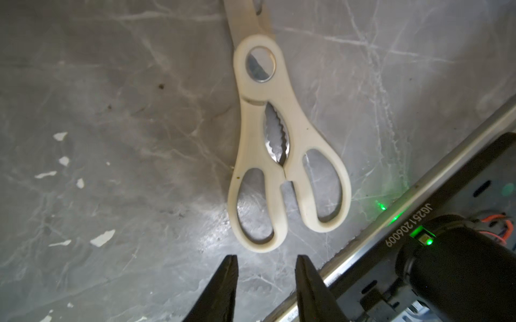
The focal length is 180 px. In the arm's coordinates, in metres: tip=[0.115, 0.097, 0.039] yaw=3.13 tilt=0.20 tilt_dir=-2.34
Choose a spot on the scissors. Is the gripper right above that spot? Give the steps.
Scissors: at (264, 85)
Where the gripper would land: (255, 221)
Offset right in the image ~ 0.004 m
Offset up in the image ~ 0.084 m
Image right, in the arm's axes = (cos(yaw), sin(yaw)) = (cos(3.13), sin(3.13)) = (-1.000, 0.012)
Image up, in the arm's axes = (-sin(yaw), cos(yaw)) = (-0.012, -1.000)
Move = offset right * image right + offset up * image up = 0.004 * (-1.000, 0.012) + 0.084 * (-0.012, -1.000) = (-0.005, -0.084) m
Goal = tip + move = (0.115, 0.097) + (-0.005, -0.084) = (0.110, 0.013) m
Length of the move = sqrt((-0.005)**2 + (-0.084)**2) = 0.084 m
Lined up (within 0.02 m)? 0.084 >= 0.02, so no
